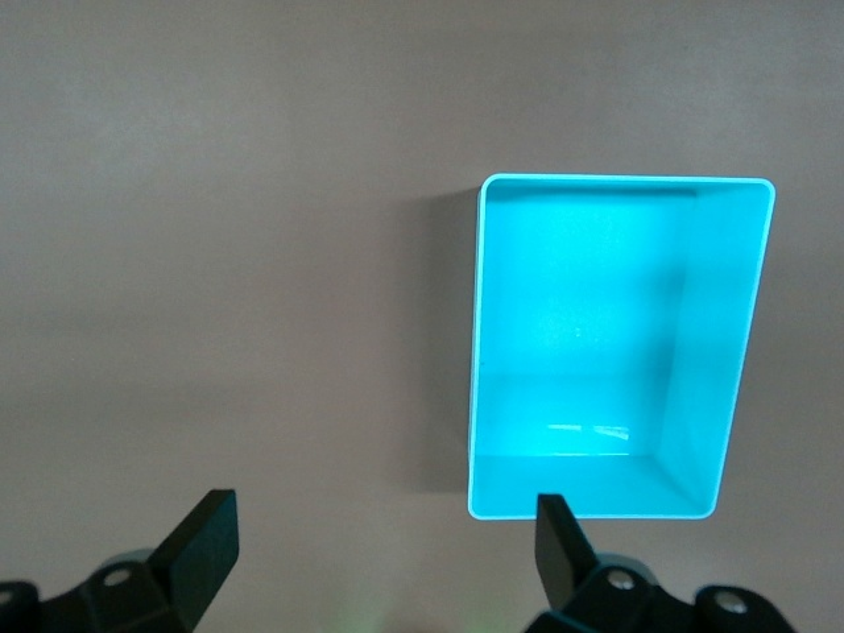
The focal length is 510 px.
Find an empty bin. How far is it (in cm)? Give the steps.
Location: (712, 396)
Endpoints: (615, 518), (626, 178)
Size in pixels = √((626 - 615)² + (518 - 178)²) = 340 px
Real size ≈ 33.8 cm
Distance = focal length · real size / size in pixels = 510 · 33.8 / 340 = 50.7 cm
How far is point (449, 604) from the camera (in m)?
0.637
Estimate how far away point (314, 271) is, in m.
0.521
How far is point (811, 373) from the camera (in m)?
0.556
